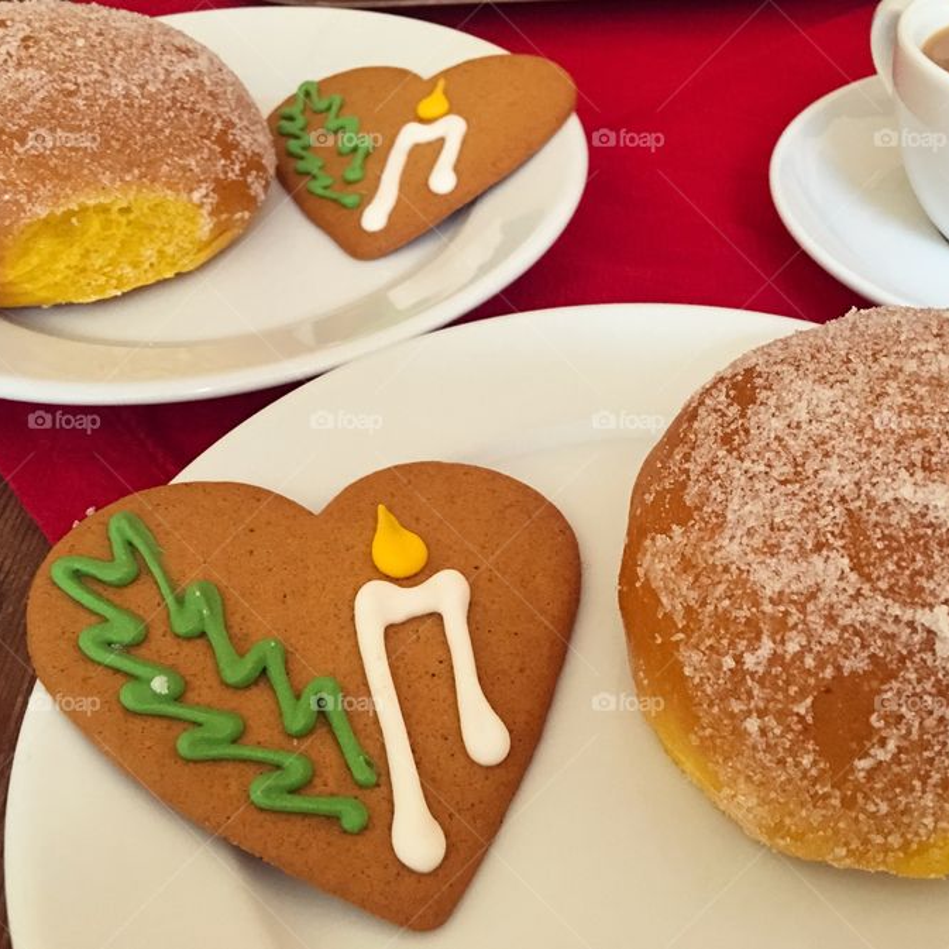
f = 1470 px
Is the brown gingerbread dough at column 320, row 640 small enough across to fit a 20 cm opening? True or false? True.
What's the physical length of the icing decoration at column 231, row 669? It measures roughly 6.6 cm.
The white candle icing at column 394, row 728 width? Something like 1.9 cm.
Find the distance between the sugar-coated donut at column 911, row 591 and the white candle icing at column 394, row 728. Looks like 8.8 cm.
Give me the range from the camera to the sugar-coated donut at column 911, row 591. The depth is 21.7 cm.
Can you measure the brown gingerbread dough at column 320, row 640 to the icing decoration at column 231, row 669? Estimated: 1.7 cm.
